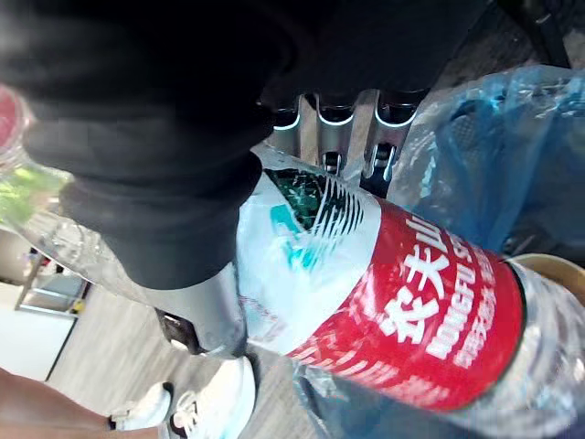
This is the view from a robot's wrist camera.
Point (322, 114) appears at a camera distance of 11.9 centimeters.
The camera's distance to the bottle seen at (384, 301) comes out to 8.9 centimeters.
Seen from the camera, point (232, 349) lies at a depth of 8.5 centimeters.
